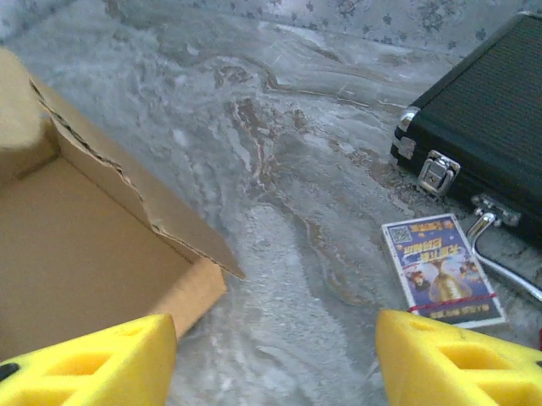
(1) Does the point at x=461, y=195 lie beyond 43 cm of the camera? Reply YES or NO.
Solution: NO.
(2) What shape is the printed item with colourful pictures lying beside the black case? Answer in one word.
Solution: Rectangular
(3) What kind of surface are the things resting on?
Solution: They are resting on a grey surface with a marble-like pattern.
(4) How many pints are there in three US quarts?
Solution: There are six US pints in three US quarts.
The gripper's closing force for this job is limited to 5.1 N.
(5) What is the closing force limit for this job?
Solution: 5.1 N
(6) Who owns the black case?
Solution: The photo can't tell.
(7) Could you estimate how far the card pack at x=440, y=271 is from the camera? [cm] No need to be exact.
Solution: Maybe 24 cm.
